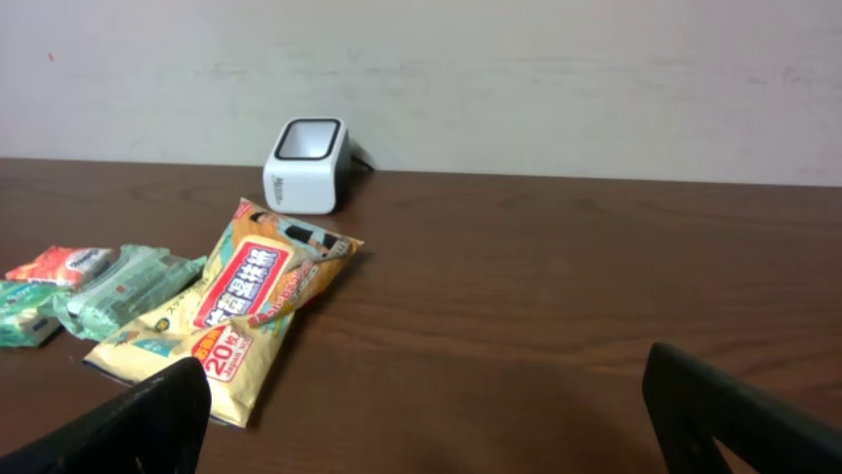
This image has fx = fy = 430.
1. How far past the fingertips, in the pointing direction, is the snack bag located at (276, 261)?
230 mm along the approach axis.
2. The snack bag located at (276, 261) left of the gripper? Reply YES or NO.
YES
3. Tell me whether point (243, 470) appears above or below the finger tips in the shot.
Point (243, 470) appears below the finger tips in the shot.
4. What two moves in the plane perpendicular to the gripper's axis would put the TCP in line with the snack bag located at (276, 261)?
You'd move 114 mm to the left and 90 mm down.
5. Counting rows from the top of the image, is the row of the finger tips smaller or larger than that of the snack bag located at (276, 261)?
The row number is larger for the finger tips.
